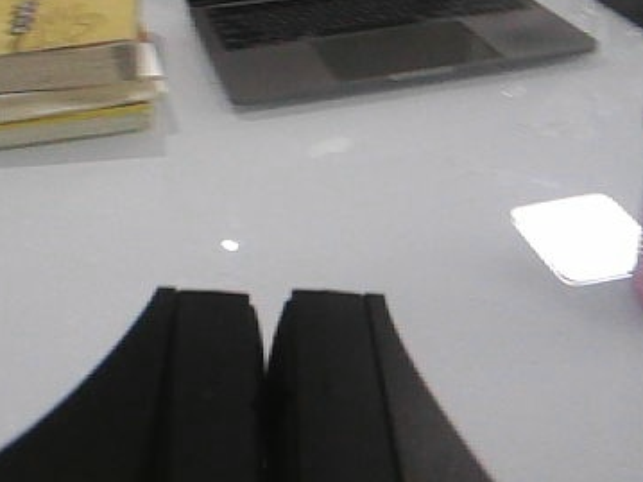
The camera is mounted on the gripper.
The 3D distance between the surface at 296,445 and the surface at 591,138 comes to twenty-two inches.
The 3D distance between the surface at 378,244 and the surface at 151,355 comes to sixteen inches.
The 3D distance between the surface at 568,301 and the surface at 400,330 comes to four inches.
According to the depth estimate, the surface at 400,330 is eighteen inches from the camera.
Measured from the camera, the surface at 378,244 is twenty inches away.
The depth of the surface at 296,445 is three inches.
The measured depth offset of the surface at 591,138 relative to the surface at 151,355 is twenty inches.
